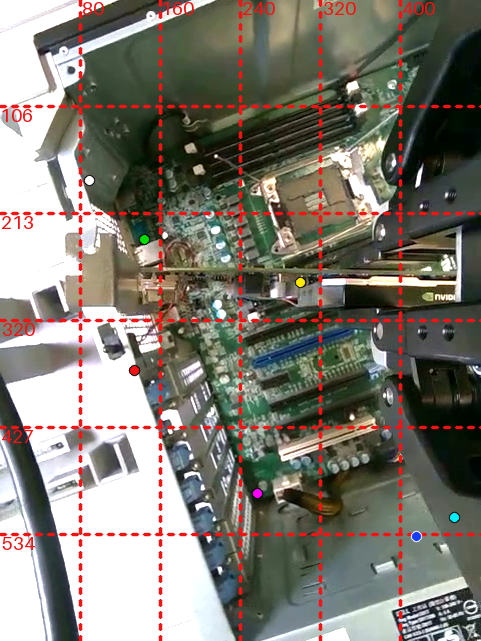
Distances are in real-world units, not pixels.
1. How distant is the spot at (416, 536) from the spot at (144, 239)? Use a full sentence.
In the real scene, the spot at (144, 239) and the spot at (416, 536) are separated by 30.1cm, point to point.
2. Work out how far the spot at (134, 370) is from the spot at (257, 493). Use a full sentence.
Measured in 3D, the distance from the spot at (134, 370) to the spot at (257, 493) is 20.7cm.
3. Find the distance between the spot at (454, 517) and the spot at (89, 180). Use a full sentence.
The distance of the spot at (454, 517) from the spot at (89, 180) is about 27.0cm.
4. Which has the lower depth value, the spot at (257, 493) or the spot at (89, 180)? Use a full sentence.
Looking at the spot at (257, 493) and the spot at (89, 180), the camera sits closer to the spot at (89, 180).
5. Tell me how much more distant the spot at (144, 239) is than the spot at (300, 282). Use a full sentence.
Taking the spot at (300, 282) as the reference, the spot at (144, 239) is farther away by 19.0cm.
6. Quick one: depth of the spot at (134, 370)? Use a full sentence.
Measured from the camera, the spot at (134, 370) is 20.3cm away.
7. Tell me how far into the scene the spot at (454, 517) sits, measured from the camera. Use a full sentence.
From where the picture was taken, the spot at (454, 517) is about 7.5cm away.
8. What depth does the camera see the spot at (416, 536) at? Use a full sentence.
Relative to the camera, the spot at (416, 536) sits at a depth of 24.0cm.
